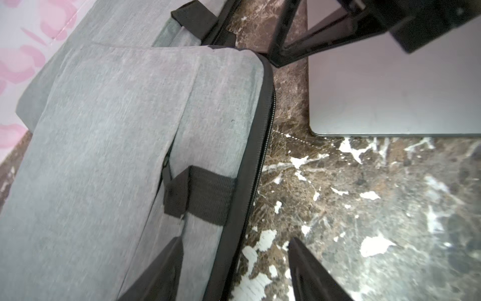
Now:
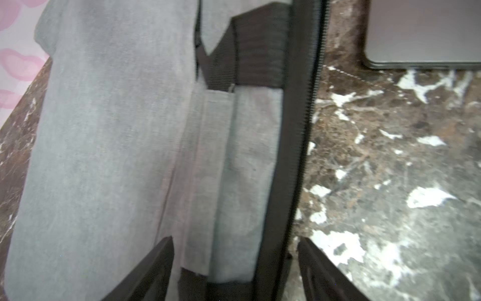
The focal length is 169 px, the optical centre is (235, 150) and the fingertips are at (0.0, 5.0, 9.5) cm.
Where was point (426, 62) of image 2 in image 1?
[355, 134]
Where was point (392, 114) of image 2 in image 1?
[338, 173]
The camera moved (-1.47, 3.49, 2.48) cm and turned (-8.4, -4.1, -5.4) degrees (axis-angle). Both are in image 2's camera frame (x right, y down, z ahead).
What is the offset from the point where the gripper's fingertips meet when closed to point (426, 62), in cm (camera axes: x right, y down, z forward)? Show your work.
In image 1: (355, 134)
Lens distortion: small, but non-square pixels can throw off triangulation
Depth by eye: about 12.4 cm
Right of the camera: about 14.1 cm
Down from the camera: about -6.0 cm
Offset = (right, down, depth) - fingertips = (14.1, -6.0, 12.4) - (0.0, 5.0, 9.5) = (14.1, -11.0, 2.9) cm
Would closing now pinch that exact spot? no
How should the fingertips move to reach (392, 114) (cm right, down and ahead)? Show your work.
In image 1: (338, 173)
Lens distortion: small
With the camera's turn undone = (338, 173) rotated by (8.4, 4.1, 5.4) degrees = (352, 159)
Parallax in y = 159 - 114 = 45 px
Pixels from centre = 159 - 150 = 9 px
Depth = (focal length * move down - pixels from centre * move ahead) / parallax = (169 * 3.49 - 9 * 2.48) / 45 = (589.81 - 22.32) / 45 = 567.49 / 45 = 12.6 cm
Right of the camera: about 11.8 cm
Down from the camera: about -2.5 cm
Offset = (right, down, depth) - fingertips = (11.8, -2.5, 12.6) - (0.0, 5.0, 9.5) = (11.8, -7.5, 3.1) cm
Would closing now pinch that exact spot? no
